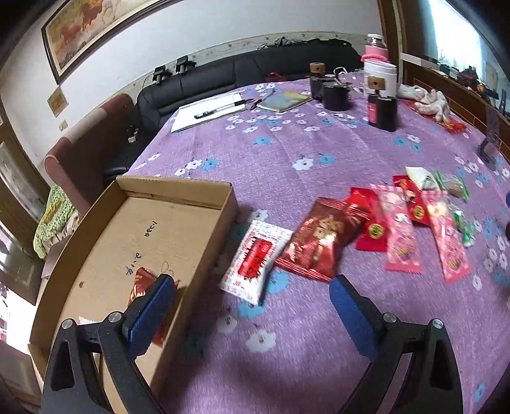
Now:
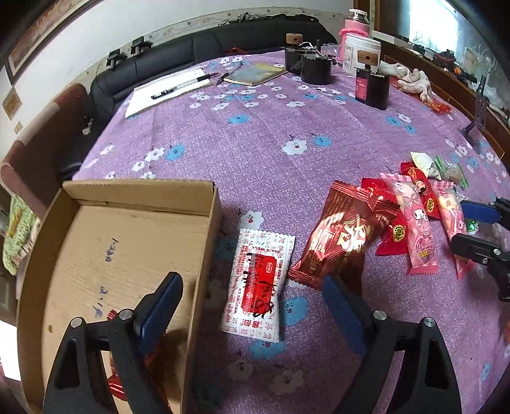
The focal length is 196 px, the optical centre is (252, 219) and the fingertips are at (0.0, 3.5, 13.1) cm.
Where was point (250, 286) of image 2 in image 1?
[247, 258]
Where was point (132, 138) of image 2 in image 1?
[176, 149]
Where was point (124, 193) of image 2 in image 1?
[168, 188]
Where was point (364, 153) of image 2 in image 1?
[362, 169]
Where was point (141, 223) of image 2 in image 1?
[176, 212]
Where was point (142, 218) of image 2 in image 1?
[178, 209]
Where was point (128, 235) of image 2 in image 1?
[164, 220]
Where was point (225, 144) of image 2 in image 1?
[249, 160]
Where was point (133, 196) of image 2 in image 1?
[175, 191]
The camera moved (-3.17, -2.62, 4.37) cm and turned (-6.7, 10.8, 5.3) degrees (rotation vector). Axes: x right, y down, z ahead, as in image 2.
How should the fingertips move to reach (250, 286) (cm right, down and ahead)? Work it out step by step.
Match in image 1: (247, 258)
Lens distortion: small
With the camera's turn undone = (247, 258) rotated by (6.7, -10.8, -5.3) degrees = (212, 237)
Parallax in y = 237 - 286 = -49 px
Pixels from centre = 237 - 219 = 18 px
Depth = (focal length * move down - pixels from centre * move ahead) / parallax = (196 * (-2.62) - 18 * 4.37) / (-49) = (-513.52 - 78.66) / (-49) = -592.18 / (-49) = 12.1 cm
Right of the camera: about -0.1 cm
Down from the camera: about 4.3 cm
Offset = (right, down, depth) - fingertips = (-0.1, 4.3, 12.1) - (0.0, 3.5, 13.1) = (-0.1, 0.8, -1.0) cm
If I closed now, would that point be between the fingertips? yes
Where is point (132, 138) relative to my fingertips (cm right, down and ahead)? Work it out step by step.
Match in image 1: (176, 149)
Lens distortion: too large to triangulate
Depth: about 23.9 cm
Right of the camera: about -18.2 cm
Down from the camera: about -12.4 cm
Offset = (right, down, depth) - fingertips = (-18.2, -12.4, 23.9) - (0.0, 3.5, 13.1) = (-18.2, -15.9, 10.8) cm
If I closed now, would that point be between the fingertips? no
